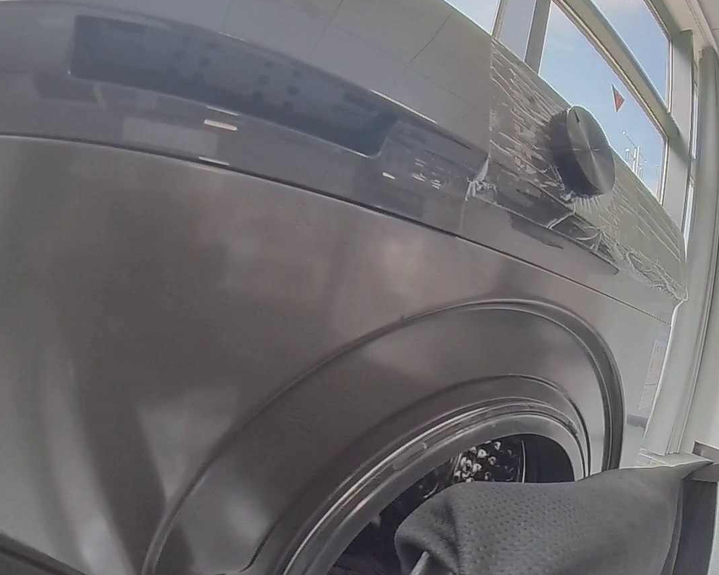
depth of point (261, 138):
4.9 inches.
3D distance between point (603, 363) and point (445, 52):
9.9 inches.
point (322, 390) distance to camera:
5.7 inches.
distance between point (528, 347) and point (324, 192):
5.9 inches.
